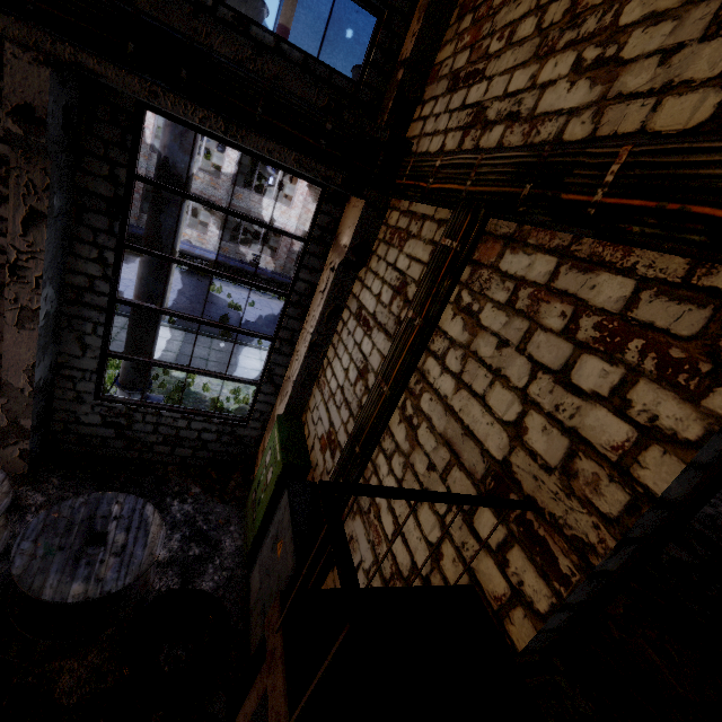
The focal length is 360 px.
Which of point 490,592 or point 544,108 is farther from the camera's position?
point 544,108

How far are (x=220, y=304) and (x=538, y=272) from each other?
60.8 ft

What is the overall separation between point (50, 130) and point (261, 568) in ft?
21.2

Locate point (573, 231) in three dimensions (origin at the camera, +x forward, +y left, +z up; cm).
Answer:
(243, -143, 87)

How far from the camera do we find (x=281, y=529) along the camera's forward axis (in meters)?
5.12

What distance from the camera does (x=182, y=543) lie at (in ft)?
21.3

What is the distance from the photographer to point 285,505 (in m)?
5.19

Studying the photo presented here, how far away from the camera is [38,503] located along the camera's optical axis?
19.9 feet

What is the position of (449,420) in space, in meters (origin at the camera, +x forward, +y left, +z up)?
(3.23, -0.79, -0.53)

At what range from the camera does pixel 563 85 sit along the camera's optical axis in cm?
292

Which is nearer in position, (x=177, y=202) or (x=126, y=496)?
(x=126, y=496)

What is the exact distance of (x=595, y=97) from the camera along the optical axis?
261 cm

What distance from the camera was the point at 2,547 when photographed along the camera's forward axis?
186 inches

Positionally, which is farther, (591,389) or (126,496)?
(126,496)

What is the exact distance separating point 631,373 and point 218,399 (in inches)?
411

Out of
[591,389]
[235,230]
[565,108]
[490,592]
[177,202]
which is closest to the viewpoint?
[591,389]

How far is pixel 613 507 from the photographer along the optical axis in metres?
1.90

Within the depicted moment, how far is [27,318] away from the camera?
5.21 meters

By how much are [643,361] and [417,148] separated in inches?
178

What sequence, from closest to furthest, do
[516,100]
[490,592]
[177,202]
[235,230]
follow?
1. [490,592]
2. [516,100]
3. [177,202]
4. [235,230]

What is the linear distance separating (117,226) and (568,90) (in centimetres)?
614

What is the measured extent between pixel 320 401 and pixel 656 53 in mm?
5586

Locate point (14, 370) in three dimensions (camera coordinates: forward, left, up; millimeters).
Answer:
(5477, 5263, -145)
